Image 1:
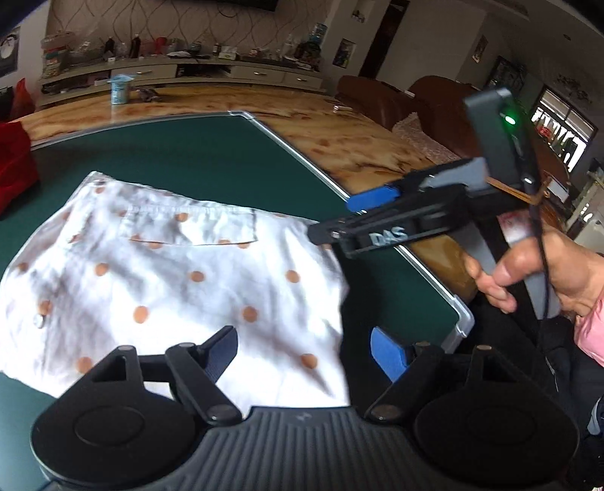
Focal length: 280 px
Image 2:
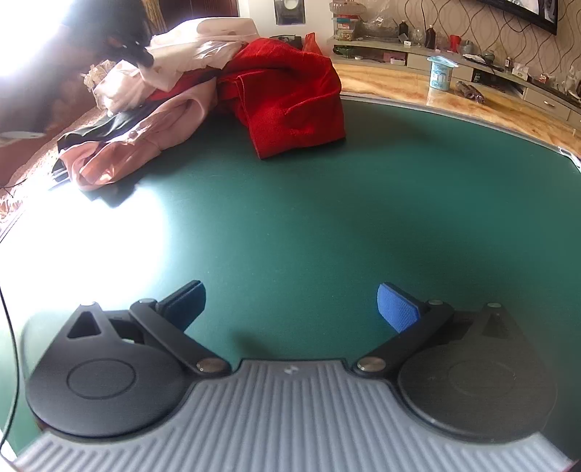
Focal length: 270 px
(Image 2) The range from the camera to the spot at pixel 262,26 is 1.802 meters.
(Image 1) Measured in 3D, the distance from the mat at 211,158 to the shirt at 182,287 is 0.254 meters.
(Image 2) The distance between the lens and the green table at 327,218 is 0.209 meters.
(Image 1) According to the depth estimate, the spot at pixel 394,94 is 1.465 meters from the camera.
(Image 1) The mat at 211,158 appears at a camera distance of 0.377 meters.
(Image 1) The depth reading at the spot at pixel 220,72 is 1.684 meters.
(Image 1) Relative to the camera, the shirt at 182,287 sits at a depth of 0.194 meters.
